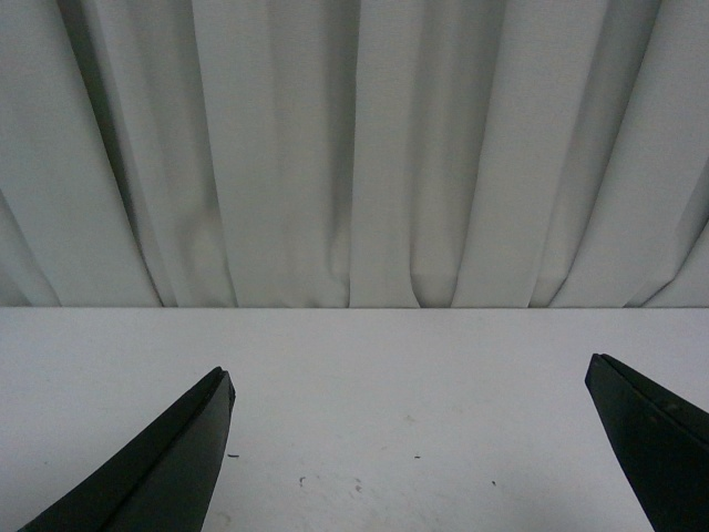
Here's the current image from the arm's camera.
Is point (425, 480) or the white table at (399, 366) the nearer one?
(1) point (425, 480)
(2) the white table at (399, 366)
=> (1) point (425, 480)
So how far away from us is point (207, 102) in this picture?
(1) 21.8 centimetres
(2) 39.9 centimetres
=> (2) 39.9 centimetres
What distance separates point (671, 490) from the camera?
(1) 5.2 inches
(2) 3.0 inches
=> (2) 3.0 inches
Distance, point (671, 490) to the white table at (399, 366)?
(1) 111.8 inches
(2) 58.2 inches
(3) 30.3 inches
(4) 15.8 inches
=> (4) 15.8 inches
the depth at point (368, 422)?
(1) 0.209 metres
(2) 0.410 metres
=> (2) 0.410 metres
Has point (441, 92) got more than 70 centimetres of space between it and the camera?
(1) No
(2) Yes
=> (1) No
